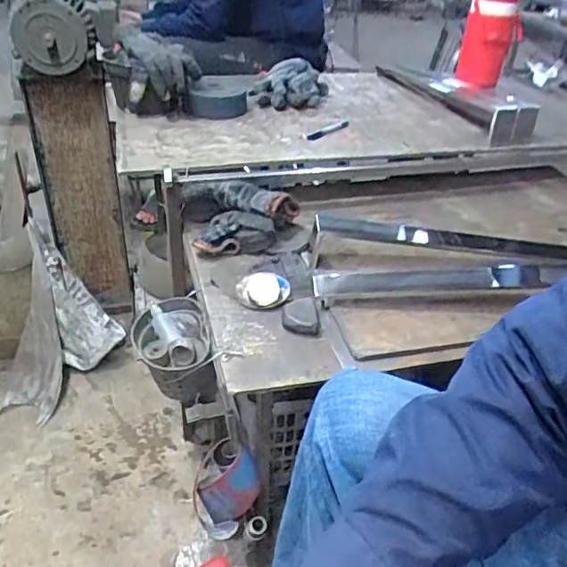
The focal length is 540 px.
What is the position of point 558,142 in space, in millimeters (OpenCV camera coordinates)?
(595, -306, 1166)

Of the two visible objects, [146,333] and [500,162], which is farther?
[500,162]

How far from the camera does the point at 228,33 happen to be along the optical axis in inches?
57.91

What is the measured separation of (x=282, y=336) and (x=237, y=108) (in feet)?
2.08

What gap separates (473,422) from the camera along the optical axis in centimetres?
37.5

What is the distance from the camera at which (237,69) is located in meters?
1.58

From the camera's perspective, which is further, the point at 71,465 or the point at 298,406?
the point at 71,465

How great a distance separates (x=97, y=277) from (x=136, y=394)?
508 mm

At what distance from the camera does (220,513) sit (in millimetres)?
897

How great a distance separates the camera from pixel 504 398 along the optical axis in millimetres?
375

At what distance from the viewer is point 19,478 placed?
4.078 ft

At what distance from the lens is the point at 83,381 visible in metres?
1.51

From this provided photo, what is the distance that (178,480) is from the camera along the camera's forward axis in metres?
1.28

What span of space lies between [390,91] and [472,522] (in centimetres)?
125.1

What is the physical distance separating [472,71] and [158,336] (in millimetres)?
1111

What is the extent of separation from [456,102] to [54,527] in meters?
1.45

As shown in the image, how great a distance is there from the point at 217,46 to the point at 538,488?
1417mm

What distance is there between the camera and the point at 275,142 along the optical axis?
3.480 feet

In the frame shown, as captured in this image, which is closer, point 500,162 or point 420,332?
point 420,332

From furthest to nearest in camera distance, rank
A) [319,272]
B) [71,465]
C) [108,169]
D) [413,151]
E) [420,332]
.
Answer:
[108,169], [71,465], [413,151], [319,272], [420,332]

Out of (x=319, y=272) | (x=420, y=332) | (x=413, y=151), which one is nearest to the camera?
(x=420, y=332)

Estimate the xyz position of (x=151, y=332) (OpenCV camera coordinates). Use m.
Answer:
(-0.202, 0.074, 0.822)

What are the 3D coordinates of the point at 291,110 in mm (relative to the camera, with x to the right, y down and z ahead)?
(17, -384, 1200)
